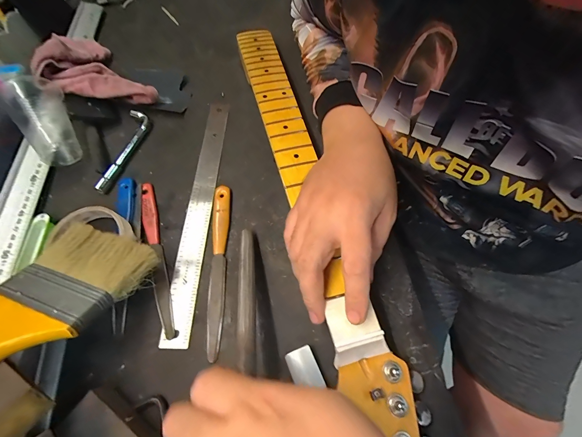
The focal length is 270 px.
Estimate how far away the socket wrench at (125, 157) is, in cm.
36.1
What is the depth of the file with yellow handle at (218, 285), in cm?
29.4
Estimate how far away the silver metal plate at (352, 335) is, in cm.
23.7
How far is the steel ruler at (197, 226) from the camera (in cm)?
33.3
